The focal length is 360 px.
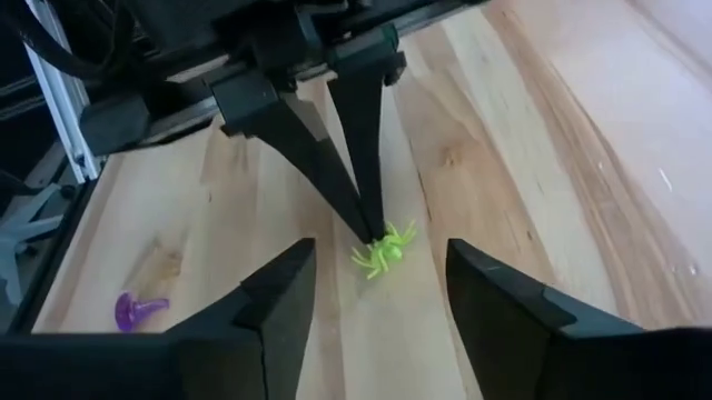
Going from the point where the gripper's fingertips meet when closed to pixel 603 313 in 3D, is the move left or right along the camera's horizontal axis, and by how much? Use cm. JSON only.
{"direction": "right", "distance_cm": 3.5}

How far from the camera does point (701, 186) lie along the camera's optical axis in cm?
13.7

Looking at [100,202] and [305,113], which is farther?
[100,202]

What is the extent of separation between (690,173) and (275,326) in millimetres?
169

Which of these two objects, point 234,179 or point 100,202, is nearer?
point 234,179

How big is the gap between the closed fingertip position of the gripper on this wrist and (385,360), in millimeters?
52

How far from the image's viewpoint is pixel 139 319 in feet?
0.611

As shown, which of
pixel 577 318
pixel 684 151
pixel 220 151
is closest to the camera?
pixel 577 318

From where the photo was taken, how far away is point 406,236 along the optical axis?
16.5 centimetres

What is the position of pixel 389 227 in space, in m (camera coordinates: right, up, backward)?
(0.017, -0.013, -0.170)

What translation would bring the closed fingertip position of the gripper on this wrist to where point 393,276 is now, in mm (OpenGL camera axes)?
(7, -15, -47)

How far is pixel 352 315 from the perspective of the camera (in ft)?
0.499

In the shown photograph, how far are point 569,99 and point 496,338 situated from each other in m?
0.151

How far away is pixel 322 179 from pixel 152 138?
0.227 feet

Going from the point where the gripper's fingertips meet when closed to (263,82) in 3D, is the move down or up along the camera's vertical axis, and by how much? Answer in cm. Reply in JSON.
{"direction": "up", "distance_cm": 6.1}

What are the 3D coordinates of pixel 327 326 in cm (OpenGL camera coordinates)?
(-1.1, -5.4, -15.3)

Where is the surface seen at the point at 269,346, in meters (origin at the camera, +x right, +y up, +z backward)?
(-0.014, -0.025, -0.061)

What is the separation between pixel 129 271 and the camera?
0.682 feet

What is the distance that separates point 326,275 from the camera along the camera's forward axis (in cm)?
16.7

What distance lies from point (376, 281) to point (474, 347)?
73mm

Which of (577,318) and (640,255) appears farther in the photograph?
(640,255)

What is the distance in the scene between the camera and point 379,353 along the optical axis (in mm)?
140

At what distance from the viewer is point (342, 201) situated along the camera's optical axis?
0.156 meters

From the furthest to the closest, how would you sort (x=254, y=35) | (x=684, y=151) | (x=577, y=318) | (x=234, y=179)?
1. (x=234, y=179)
2. (x=684, y=151)
3. (x=254, y=35)
4. (x=577, y=318)

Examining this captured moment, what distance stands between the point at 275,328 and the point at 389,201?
12.1 centimetres

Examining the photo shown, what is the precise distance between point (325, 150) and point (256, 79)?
0.038 m

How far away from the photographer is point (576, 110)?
17.5 centimetres
